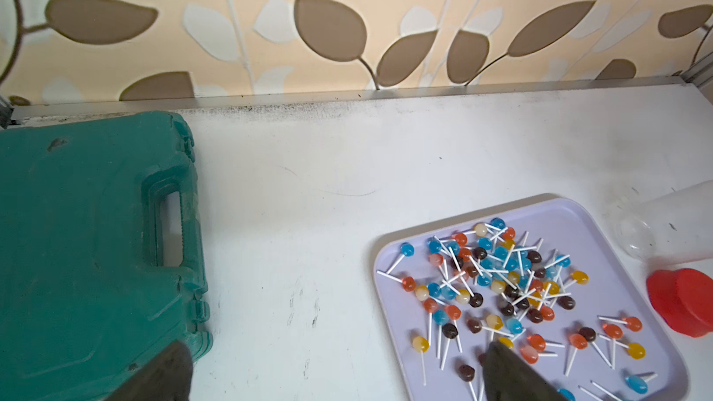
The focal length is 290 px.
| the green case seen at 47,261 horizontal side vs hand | left |
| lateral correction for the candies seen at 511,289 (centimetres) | right by 19.5 |
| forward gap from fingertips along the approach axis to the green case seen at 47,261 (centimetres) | 13.0 |
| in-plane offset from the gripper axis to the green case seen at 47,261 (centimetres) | left by 24.1, then down by 6.9 |
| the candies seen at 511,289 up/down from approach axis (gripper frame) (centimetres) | down by 15.3 |
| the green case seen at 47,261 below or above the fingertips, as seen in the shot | above |
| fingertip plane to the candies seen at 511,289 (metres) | 0.185 |
